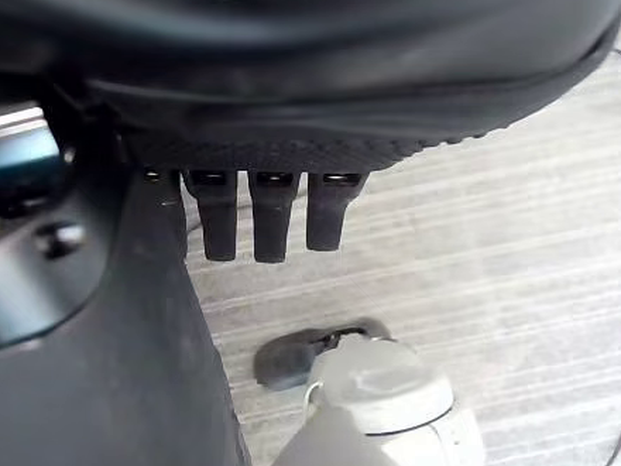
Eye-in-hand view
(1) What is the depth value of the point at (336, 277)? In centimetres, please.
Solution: About 63.5 centimetres
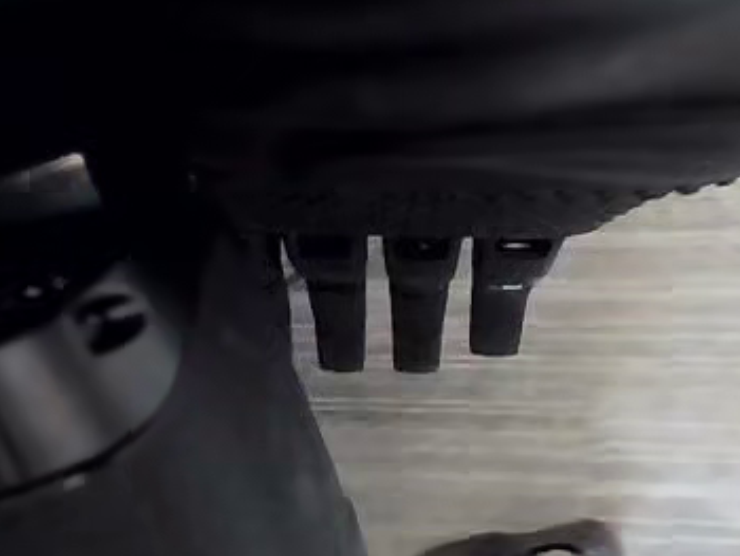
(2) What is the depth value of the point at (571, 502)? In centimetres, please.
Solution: About 57.4 centimetres
